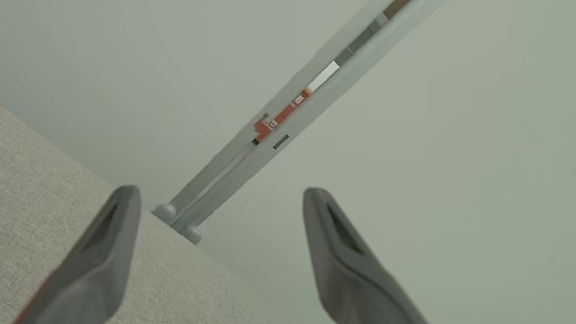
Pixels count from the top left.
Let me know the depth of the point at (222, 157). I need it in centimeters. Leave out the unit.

75.9

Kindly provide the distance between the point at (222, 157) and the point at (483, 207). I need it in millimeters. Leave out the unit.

539

